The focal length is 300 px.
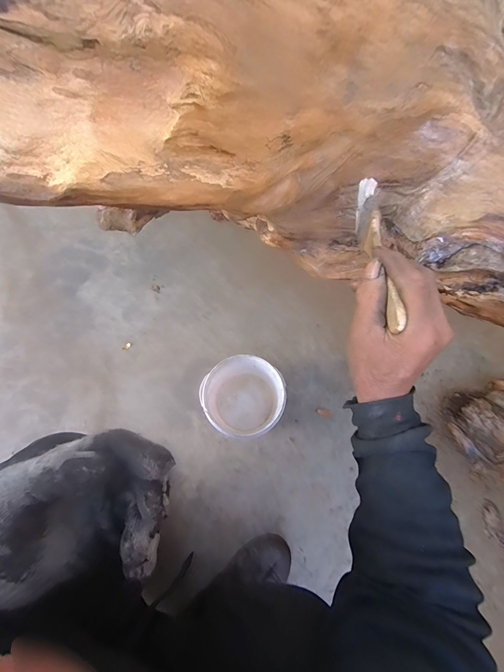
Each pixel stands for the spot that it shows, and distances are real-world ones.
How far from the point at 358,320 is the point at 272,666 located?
31.5 cm

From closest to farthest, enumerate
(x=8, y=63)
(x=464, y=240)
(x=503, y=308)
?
(x=8, y=63), (x=464, y=240), (x=503, y=308)

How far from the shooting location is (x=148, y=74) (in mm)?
176

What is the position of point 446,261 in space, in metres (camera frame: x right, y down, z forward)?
(0.224, -0.086, 0.350)

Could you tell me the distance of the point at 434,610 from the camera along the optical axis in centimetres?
23.5

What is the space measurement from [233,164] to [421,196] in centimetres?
22.9

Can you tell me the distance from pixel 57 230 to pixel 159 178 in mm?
885

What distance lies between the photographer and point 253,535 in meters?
0.645

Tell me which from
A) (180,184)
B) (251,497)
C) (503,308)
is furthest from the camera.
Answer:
(251,497)

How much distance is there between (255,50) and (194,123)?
0.060m

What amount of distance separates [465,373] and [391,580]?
673mm

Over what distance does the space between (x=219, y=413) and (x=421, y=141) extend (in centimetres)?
59.5

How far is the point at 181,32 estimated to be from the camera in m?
0.158

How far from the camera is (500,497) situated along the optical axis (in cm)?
71.0

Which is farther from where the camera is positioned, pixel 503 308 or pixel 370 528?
pixel 503 308

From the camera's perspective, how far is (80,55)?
16.1 cm

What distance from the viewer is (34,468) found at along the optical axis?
20.5 centimetres

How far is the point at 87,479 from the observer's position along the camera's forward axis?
0.679 feet

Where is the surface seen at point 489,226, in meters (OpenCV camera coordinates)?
(0.248, -0.114, 0.317)

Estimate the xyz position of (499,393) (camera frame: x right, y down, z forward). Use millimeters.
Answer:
(516, 120, 632)

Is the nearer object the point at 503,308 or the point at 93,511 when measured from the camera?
the point at 93,511

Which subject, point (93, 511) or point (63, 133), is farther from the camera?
point (93, 511)

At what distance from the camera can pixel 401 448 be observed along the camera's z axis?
265 mm
